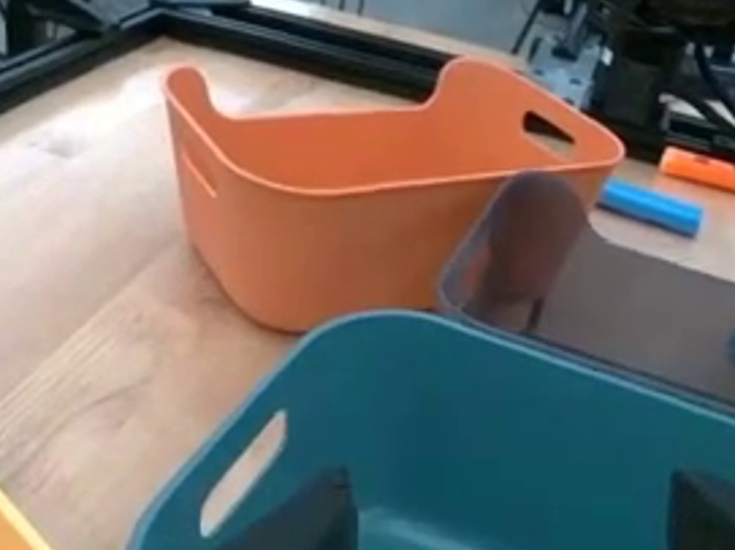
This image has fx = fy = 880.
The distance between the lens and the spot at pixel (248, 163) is 479 millimetres.
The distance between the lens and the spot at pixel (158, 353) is 375 millimetres.
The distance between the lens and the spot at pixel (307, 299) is 380 millimetres.
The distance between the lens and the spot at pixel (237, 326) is 397 millimetres.
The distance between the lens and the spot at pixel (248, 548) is 82 millimetres.
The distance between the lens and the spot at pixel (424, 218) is 373 millimetres.
